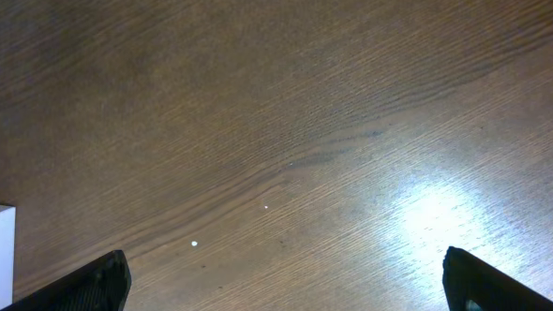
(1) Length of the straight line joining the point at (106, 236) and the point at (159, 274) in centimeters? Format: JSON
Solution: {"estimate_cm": 6.0}
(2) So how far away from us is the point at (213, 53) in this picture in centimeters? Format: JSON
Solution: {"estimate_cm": 25.5}
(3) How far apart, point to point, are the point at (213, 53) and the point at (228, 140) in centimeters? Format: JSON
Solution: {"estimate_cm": 7.4}
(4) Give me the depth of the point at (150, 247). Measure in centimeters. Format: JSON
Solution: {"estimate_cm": 27.7}
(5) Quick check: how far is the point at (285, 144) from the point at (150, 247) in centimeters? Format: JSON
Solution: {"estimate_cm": 15.5}
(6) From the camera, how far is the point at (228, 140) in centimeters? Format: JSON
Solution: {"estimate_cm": 26.7}
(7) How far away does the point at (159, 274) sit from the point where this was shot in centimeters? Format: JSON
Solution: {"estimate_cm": 28.2}
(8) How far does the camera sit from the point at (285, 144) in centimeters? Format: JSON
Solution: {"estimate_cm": 27.0}
